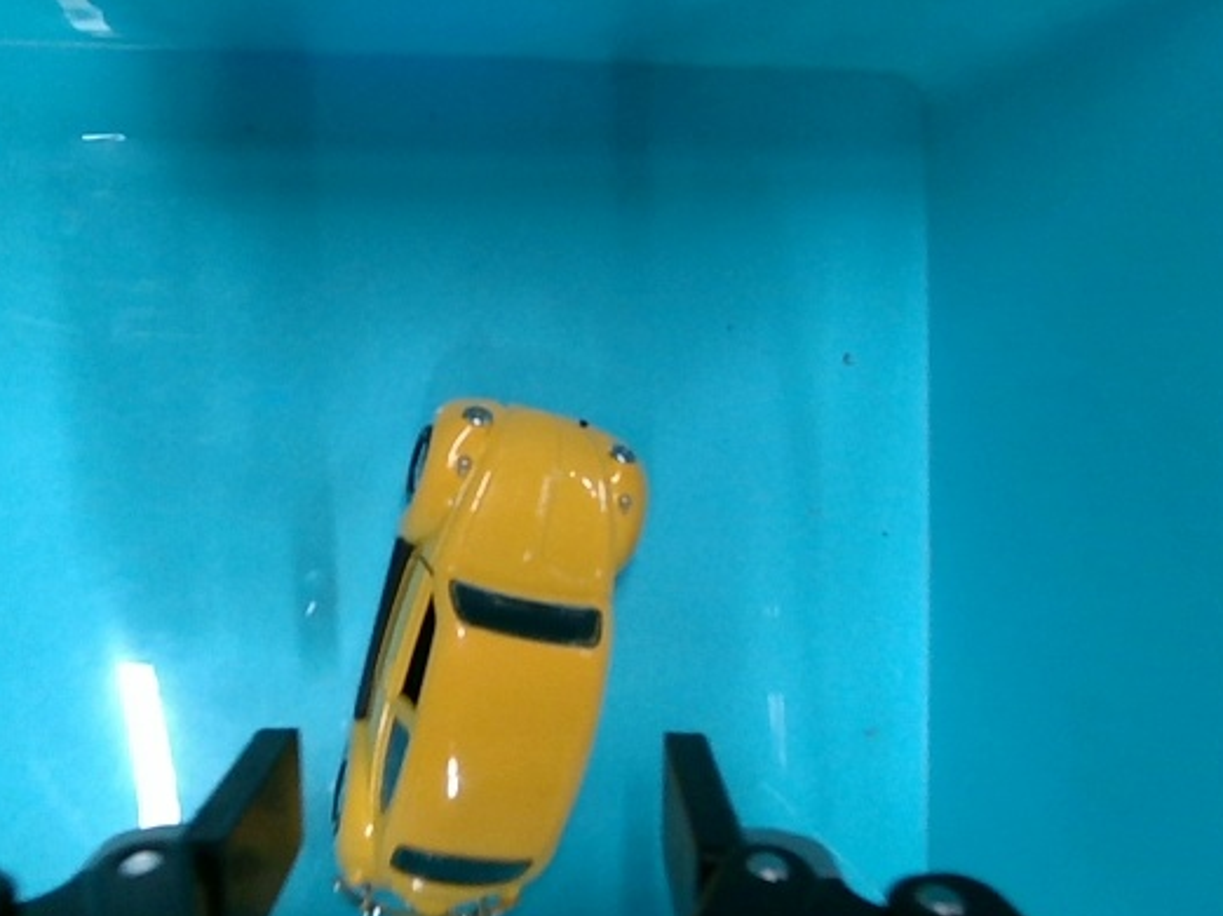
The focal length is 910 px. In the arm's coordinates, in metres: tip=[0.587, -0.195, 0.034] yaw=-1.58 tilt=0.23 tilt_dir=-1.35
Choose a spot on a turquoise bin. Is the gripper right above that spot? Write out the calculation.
Turquoise bin: pixel (29, 468)
Going straight down, the gripper lands at: (485, 769)
Gap right in the image ≈ -0.086 m
Gap up in the image ≈ 0.055 m
Image right, in the arm's axes = (cos(yaw), sin(yaw)) = (cos(-1.58), sin(-1.58)) = (-0.009, -1.000)
Image up, in the arm's axes = (-sin(yaw), cos(yaw)) = (1.000, -0.009)
Move = gap right * image right + gap up * image up = -0.086 * (-0.009, -1.000) + 0.055 * (1.000, -0.009) = (0.056, 0.086) m
Goal = tip + move = (0.587, -0.195) + (0.056, 0.086) = (0.643, -0.109) m
Length of the move = sqrt(0.056^2 + 0.086^2) = 0.103 m
Lined up (within 0.02 m)? 0.103 >= 0.02, so no
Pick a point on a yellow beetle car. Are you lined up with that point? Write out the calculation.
Yellow beetle car: pixel (498, 656)
Going straight down, the gripper lands at: (485, 769)
Gap right in the image ≈ 0.003 m
Gap up in the image ≈ 0.021 m
Image right, in the arm's axes = (cos(yaw), sin(yaw)) = (cos(-1.58), sin(-1.58)) = (-0.009, -1.000)
Image up, in the arm's axes = (-sin(yaw), cos(yaw)) = (1.000, -0.009)
Move = gap right * image right + gap up * image up = 0.003 * (-0.009, -1.000) + 0.021 * (1.000, -0.009) = (0.021, -0.003) m
Goal = tip + move = (0.587, -0.195) + (0.021, -0.003) = (0.608, -0.198) m
Length of the move = sqrt(0.021^2 + (-0.003)^2) = 0.021 m
Lined up (within 0.02 m)? 0.021 >= 0.02, so no
